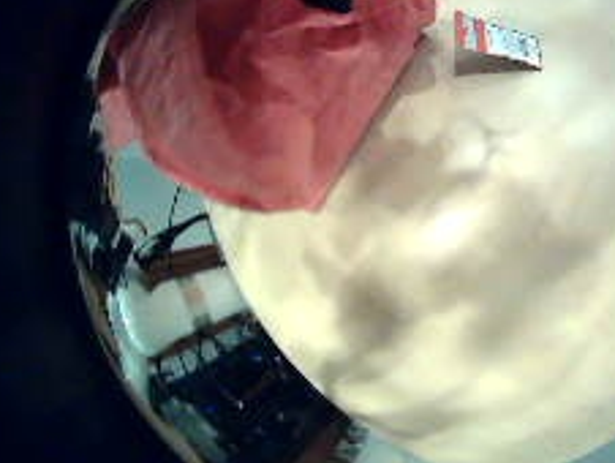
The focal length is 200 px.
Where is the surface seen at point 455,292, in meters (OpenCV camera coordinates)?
(0.124, 0.064, 0.153)

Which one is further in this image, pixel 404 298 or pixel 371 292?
pixel 371 292

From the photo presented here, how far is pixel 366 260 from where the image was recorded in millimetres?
213

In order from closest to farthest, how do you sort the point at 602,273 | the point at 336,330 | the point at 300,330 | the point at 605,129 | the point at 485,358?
the point at 605,129
the point at 602,273
the point at 485,358
the point at 336,330
the point at 300,330

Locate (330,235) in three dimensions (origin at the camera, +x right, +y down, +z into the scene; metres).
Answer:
(0.025, 0.005, 0.239)

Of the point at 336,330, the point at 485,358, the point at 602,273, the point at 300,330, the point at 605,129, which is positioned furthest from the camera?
the point at 300,330

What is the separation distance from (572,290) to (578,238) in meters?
0.052

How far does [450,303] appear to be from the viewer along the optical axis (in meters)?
0.159

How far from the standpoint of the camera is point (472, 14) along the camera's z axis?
83mm

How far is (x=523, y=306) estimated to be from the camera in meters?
0.110

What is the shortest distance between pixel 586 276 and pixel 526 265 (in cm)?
6.5

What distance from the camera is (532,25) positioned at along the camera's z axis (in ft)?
0.138

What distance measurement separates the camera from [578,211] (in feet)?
0.196

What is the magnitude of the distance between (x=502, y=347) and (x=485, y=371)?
0.137 feet

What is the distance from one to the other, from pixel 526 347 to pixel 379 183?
0.228 metres

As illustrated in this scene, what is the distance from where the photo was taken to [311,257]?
26.8 centimetres

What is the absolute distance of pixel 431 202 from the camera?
0.502 feet

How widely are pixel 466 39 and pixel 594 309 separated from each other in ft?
0.926

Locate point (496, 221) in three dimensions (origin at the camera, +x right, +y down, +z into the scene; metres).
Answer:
(0.145, -0.001, 0.115)

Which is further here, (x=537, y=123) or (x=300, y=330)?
(x=300, y=330)

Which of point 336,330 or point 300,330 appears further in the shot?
point 300,330

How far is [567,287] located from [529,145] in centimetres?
13.9

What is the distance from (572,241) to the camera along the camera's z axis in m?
0.068
